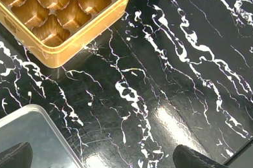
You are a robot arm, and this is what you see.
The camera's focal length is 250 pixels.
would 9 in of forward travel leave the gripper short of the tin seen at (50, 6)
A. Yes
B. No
A
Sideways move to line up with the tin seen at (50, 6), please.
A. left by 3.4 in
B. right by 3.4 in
A
